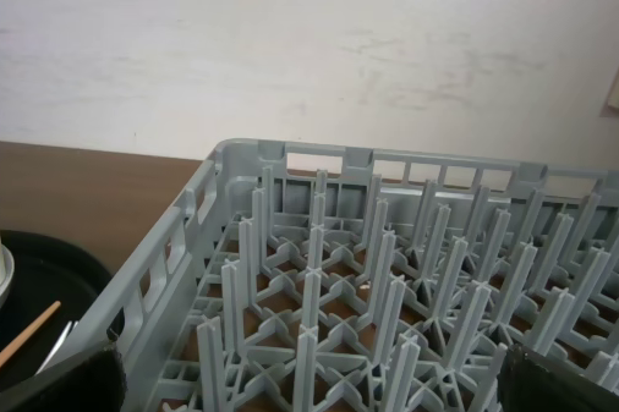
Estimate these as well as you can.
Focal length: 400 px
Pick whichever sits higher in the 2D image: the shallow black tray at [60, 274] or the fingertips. The shallow black tray at [60, 274] is higher in the 2D image.
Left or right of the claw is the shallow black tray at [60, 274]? Should be left.
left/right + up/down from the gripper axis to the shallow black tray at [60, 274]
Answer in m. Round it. It's 0.24 m left and 0.13 m down in the gripper's frame.
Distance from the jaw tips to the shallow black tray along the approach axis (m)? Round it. Around 0.24 m forward.
